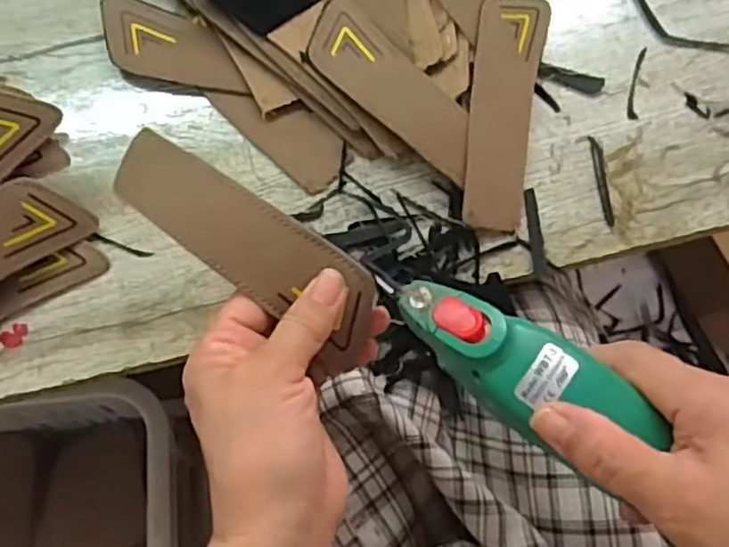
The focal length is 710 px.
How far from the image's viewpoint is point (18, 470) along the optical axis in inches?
24.79

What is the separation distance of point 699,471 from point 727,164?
0.240 metres

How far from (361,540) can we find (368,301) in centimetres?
14.5

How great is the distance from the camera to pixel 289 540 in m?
0.264

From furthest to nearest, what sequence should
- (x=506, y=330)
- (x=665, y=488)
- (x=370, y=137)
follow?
(x=370, y=137) > (x=506, y=330) > (x=665, y=488)

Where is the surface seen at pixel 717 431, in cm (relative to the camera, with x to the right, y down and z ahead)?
(12.8, 5.7, 25.7)

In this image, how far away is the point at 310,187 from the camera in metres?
0.424

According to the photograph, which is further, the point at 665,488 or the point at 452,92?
the point at 452,92

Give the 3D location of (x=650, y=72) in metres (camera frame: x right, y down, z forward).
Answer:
(0.177, -0.125, 0.442)

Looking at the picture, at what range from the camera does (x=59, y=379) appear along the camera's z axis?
1.317 ft

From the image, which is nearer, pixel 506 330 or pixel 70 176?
pixel 506 330

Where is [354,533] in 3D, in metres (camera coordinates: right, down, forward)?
(-0.005, 0.139, 0.382)

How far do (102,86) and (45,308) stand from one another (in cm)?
14.6

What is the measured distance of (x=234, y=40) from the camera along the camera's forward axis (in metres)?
0.436

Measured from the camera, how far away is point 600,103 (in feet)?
1.432

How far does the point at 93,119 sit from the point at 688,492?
1.258 feet

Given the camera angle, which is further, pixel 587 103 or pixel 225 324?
pixel 587 103

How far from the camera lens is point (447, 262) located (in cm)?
40.8

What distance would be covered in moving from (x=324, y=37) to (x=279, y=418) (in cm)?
25.1

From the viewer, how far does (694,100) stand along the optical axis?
43.6 centimetres

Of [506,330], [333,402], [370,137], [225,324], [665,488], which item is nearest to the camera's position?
[665,488]

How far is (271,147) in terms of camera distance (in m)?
0.431

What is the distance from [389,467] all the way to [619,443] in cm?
16.6
